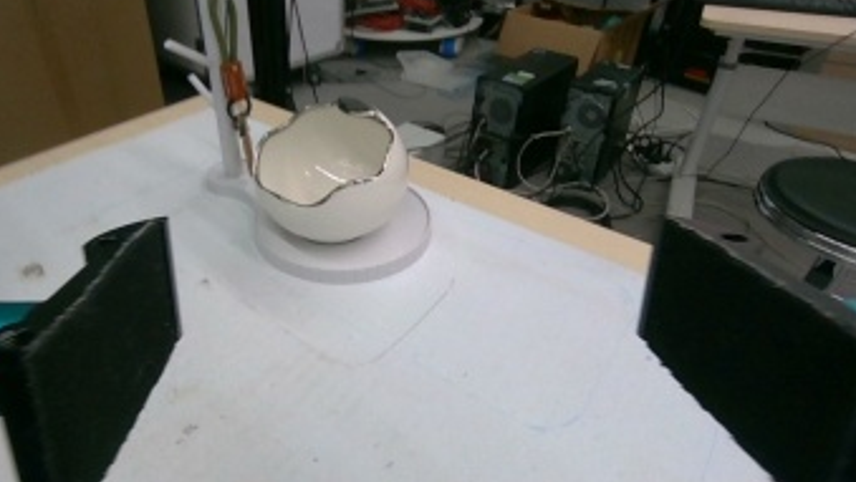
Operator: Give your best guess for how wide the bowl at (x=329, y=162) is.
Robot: It's about 13.0 centimetres across.
